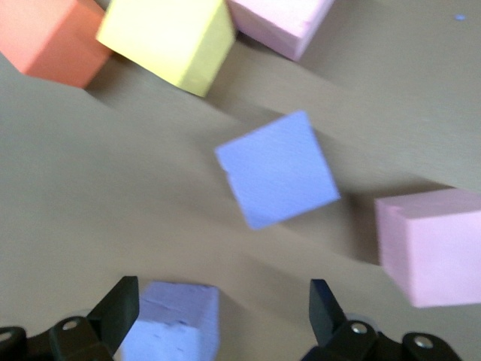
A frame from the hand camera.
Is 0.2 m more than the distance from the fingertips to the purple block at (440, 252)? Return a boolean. True
